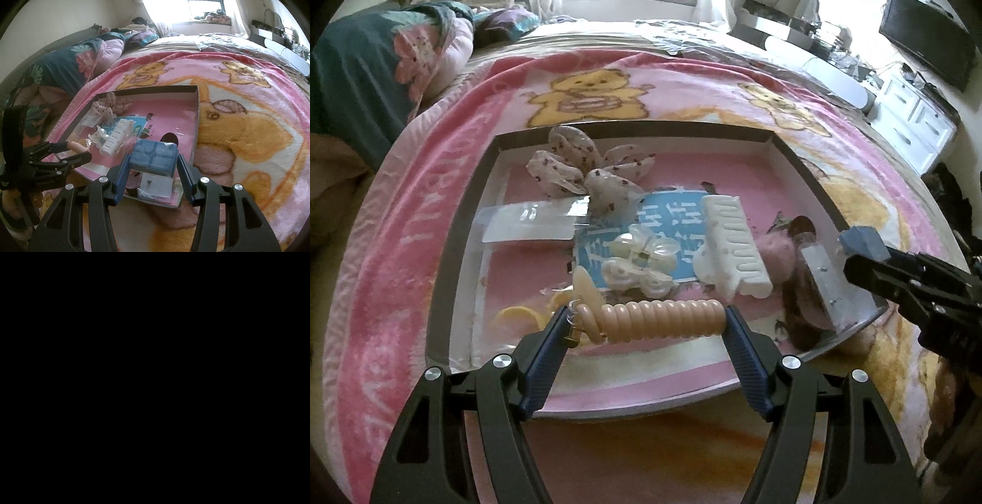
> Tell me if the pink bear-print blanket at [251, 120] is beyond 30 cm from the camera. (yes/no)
No
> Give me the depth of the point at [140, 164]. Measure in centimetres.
Approximately 10.2 cm
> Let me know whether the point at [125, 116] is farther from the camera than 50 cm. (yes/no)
No
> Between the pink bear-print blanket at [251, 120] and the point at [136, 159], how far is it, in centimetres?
Approximately 22.5 cm
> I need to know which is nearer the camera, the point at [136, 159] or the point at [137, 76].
The point at [136, 159]
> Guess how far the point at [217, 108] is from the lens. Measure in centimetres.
Approximately 22.0 cm
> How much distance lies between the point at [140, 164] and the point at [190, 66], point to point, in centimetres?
Approximately 40.8 cm
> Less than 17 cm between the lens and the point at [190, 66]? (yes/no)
No
